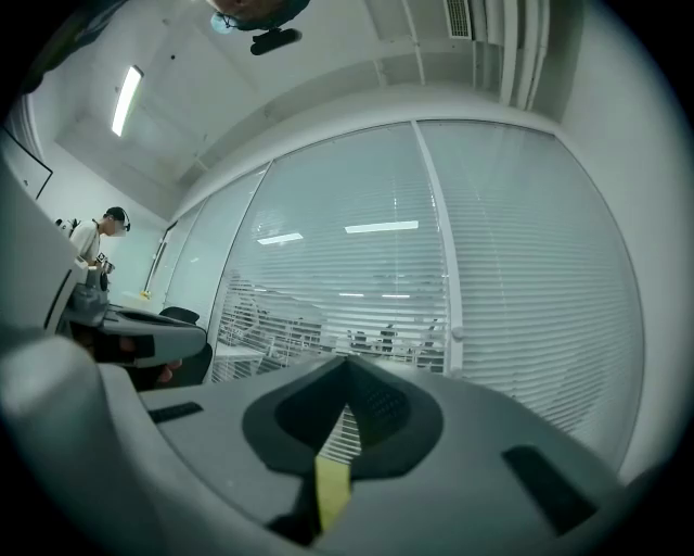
How far is the spot at pixel (204, 324) from me, looking through this camera? Answer: About 0.708 metres from the camera.
please estimate depth for the spot at pixel (290, 227) Answer: Maybe 0.724 metres.
what is distance of the spot at pixel (210, 345) to the camera Answer: 0.624 metres from the camera.
